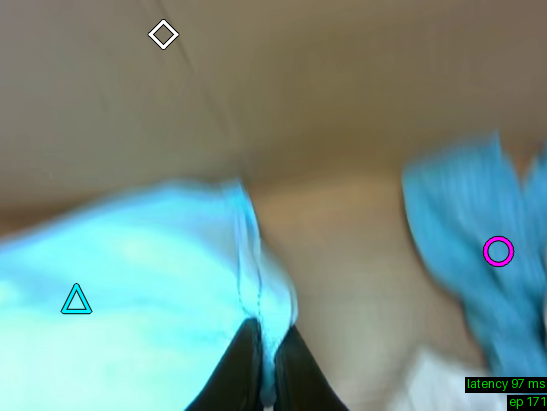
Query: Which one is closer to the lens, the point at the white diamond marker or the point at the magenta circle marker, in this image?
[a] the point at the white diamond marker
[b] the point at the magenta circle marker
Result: a
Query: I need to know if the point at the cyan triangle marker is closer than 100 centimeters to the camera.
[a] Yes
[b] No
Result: a
